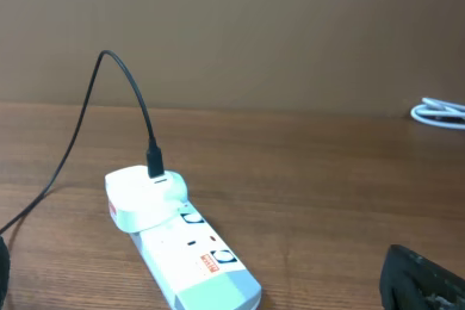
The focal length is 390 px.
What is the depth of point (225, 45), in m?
0.610
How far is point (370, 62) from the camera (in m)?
0.608
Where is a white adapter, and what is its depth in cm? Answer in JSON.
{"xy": [211, 289], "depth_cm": 28.5}
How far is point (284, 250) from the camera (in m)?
0.355
